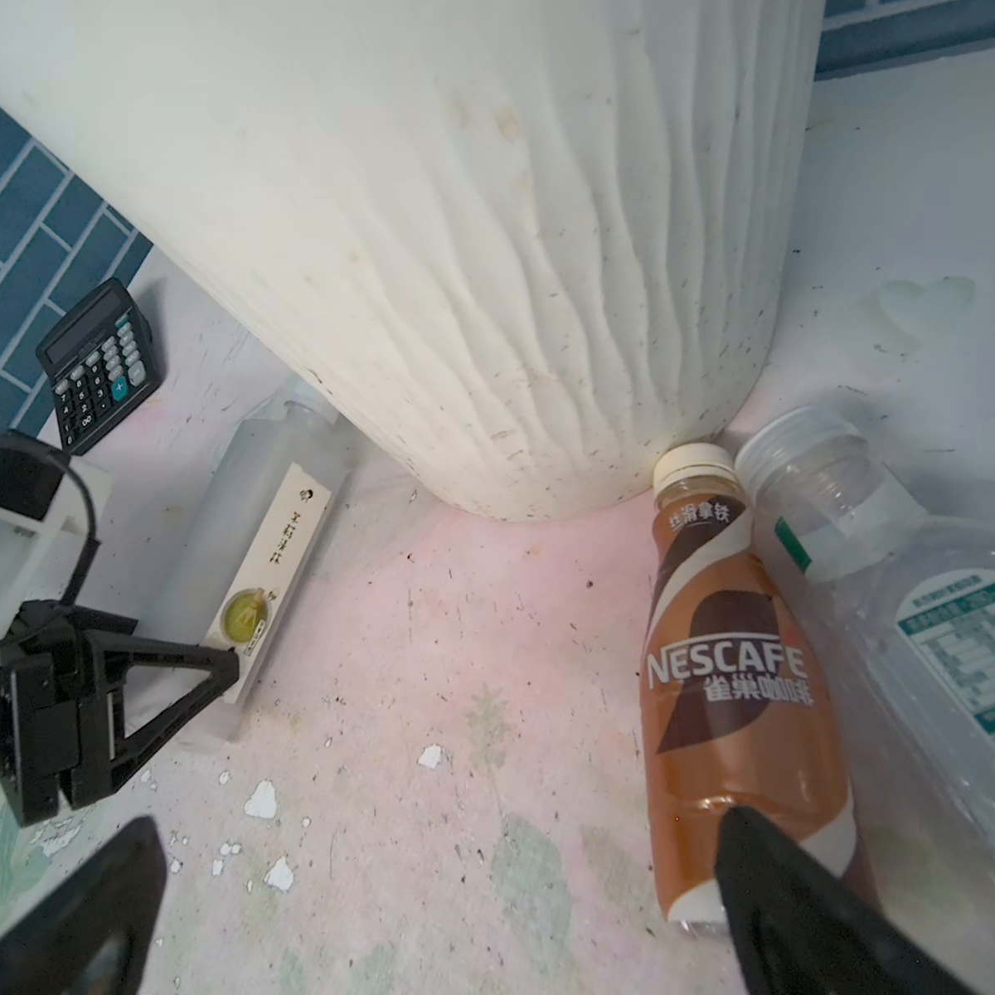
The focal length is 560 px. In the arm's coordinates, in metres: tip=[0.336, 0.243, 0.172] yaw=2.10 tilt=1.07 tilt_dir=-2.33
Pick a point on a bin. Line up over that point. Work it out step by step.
Bin: pixel (486, 258)
Spot straight below the gripper: (614, 862)
Offset right in the picture ≈ 0.021 m, ignoring height (the point only appears left of the landing spot because of the viewpoint)
Offset up in the picture ≈ 0.122 m
Picture right, in the arm's axes = (cos(yaw), sin(yaw)) = (cos(2.10), sin(2.10)) = (-0.505, 0.863)
Picture up, in the arm's axes = (-sin(yaw), cos(yaw)) = (-0.863, -0.505)
Move = offset right * picture right + offset up * picture up = 0.021 * (-0.505, 0.863) + 0.122 * (-0.863, -0.505) = (-0.116, -0.043) m
New position = tip + move = (0.336, 0.243) + (-0.116, -0.043) = (0.220, 0.200) m
Distance to move = sqrt((-0.116)^2 + (-0.043)^2) = 0.124 m
Lined up before moving (within 0.02 m)? 0.124 >= 0.02, so no
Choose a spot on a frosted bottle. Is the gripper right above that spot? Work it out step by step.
Frosted bottle: pixel (261, 516)
Spot straight below the gripper: (614, 862)
Offset right in the picture ≈ -0.151 m
Offset up in the picture ≈ 0.154 m
Picture right, in the arm's axes = (cos(yaw), sin(yaw)) = (cos(2.10), sin(2.10)) = (-0.505, 0.863)
Picture up, in the arm's axes = (-sin(yaw), cos(yaw)) = (-0.863, -0.505)
Move = offset right * picture right + offset up * picture up = -0.151 * (-0.505, 0.863) + 0.154 * (-0.863, -0.505) = (-0.057, -0.208) m
New position = tip + move = (0.336, 0.243) + (-0.057, -0.208) = (0.279, 0.035) m
Distance to move = sqrt((-0.057)^2 + (-0.208)^2) = 0.216 m
Lined up (within 0.02 m)? 0.216 >= 0.02, so no
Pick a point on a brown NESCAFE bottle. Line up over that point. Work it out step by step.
Brown NESCAFE bottle: pixel (735, 689)
Spot straight below the gripper: (614, 862)
Offset right in the picture ≈ 0.055 m
Offset up in the picture ≈ 0.041 m
Picture right, in the arm's axes = (cos(yaw), sin(yaw)) = (cos(2.10), sin(2.10)) = (-0.505, 0.863)
Picture up, in the arm's axes = (-sin(yaw), cos(yaw)) = (-0.863, -0.505)
Move = offset right * picture right + offset up * picture up = 0.055 * (-0.505, 0.863) + 0.041 * (-0.863, -0.505) = (-0.063, 0.027) m
New position = tip + move = (0.336, 0.243) + (-0.063, 0.027) = (0.273, 0.270) m
Distance to move = sqrt((-0.063)^2 + 0.027^2) = 0.069 m
Lined up before moving (within 0.02 m)? 0.069 >= 0.02, so no
